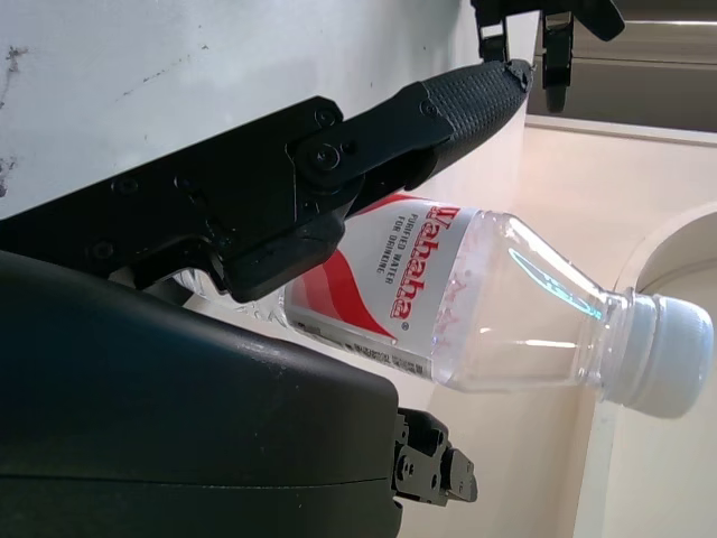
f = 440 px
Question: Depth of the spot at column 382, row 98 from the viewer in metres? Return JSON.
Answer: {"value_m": 0.300}

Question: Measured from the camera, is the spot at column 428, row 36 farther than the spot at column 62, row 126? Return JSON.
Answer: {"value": true}

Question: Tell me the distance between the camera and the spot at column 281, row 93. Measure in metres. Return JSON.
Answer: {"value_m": 0.206}

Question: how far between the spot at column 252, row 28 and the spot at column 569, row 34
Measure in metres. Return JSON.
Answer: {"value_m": 0.322}

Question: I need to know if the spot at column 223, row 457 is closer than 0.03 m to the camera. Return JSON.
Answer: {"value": false}

